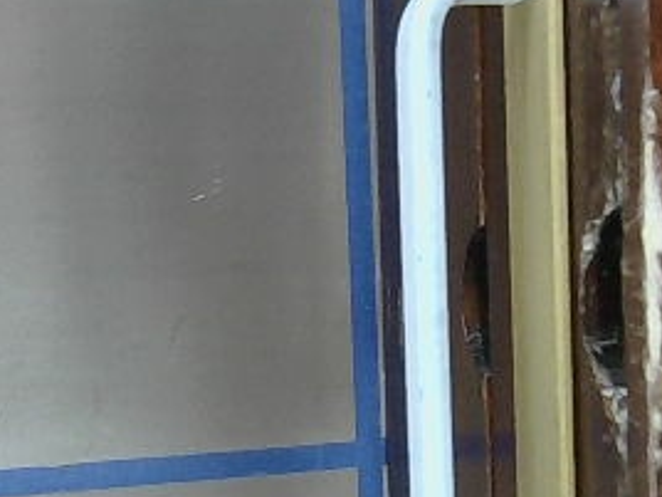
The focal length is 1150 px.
> What is the distance between the camera and the spot at pixel (82,147) in centimeters?
Estimated at 41.0 cm.
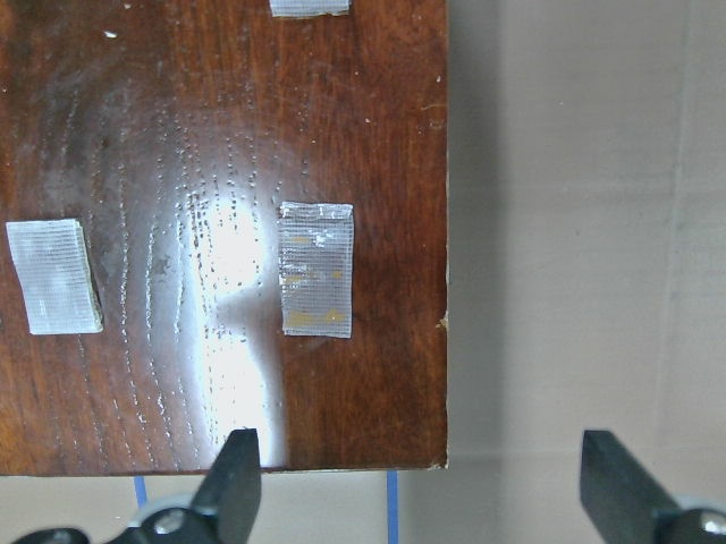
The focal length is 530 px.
> What is the distance between the camera and the spot at pixel (132,78) in centimeters?
Estimated at 21.4 cm.
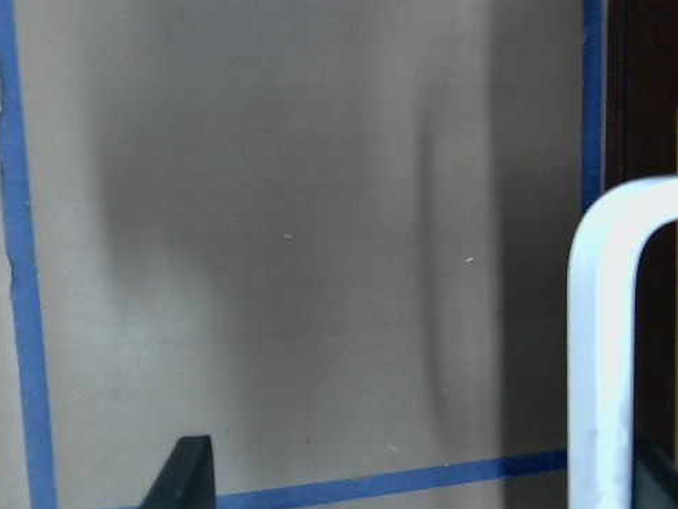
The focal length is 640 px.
> What is the distance between the camera and the spot at pixel (375,382) in centimeters?
Estimated at 27.9 cm.
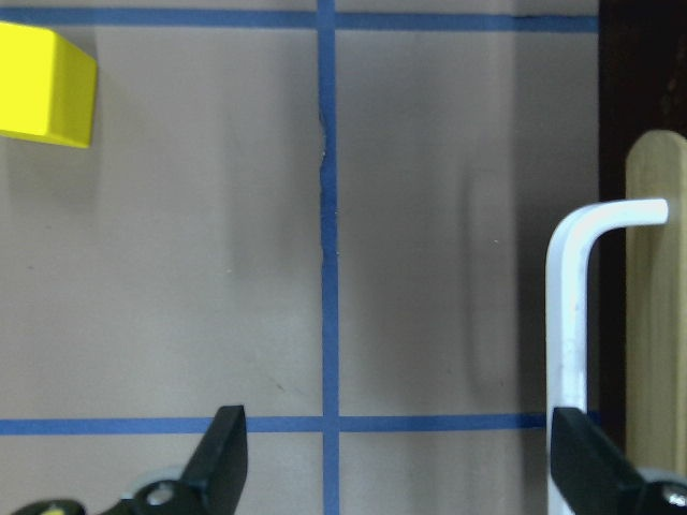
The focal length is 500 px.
> What is the distance between the camera and the spot at pixel (52,206) in centimeters?
Estimated at 28.6 cm.
